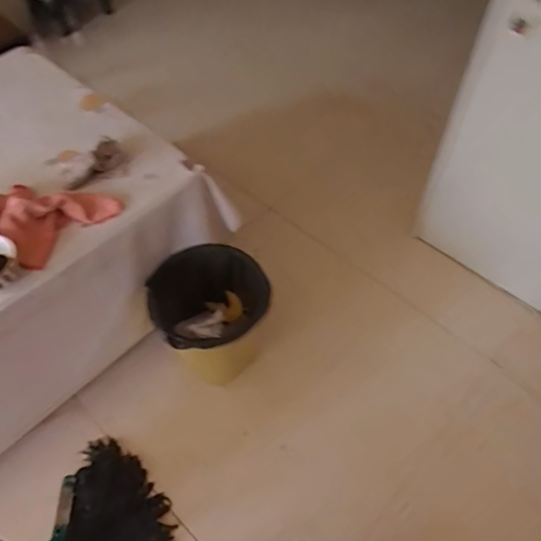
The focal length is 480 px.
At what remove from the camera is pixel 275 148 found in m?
2.45

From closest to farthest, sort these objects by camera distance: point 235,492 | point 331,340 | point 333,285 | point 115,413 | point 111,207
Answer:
point 111,207
point 235,492
point 115,413
point 331,340
point 333,285

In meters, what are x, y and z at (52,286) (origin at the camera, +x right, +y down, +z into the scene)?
(-0.388, 0.029, 0.862)

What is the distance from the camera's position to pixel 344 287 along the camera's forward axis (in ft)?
4.62

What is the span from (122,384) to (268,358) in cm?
36.6

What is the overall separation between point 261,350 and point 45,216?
1.991 ft

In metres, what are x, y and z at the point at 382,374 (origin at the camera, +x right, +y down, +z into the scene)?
(0.281, 0.260, 1.215)

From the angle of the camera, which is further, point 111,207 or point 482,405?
point 482,405

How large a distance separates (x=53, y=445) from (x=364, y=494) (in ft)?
2.33

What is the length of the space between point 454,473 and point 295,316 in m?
0.53

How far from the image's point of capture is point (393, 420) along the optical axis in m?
1.12

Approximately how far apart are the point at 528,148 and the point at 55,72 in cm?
112.0

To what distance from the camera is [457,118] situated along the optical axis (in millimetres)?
1149

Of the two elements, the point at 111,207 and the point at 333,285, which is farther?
the point at 333,285

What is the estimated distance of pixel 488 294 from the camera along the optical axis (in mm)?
1340

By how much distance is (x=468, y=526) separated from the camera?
99.8 centimetres

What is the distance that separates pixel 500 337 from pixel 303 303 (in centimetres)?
53.1

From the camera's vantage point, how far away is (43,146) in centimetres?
108.1

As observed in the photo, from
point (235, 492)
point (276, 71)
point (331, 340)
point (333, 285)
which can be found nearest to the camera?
point (235, 492)

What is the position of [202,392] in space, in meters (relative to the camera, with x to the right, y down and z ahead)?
(-0.165, 0.296, 1.175)

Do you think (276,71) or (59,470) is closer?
(59,470)

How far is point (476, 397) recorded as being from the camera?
1.17 meters

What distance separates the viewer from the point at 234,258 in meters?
1.09
